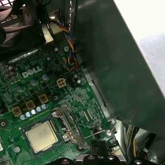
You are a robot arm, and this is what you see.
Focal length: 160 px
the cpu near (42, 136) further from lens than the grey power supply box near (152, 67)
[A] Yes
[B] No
A

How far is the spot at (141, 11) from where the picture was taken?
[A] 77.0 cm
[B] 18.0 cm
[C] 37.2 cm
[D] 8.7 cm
D

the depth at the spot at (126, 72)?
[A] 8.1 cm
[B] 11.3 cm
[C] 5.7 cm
B

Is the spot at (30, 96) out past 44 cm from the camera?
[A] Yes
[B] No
B

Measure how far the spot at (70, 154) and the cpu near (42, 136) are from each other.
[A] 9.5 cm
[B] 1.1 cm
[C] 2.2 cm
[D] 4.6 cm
D

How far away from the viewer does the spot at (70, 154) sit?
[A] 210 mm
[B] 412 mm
A

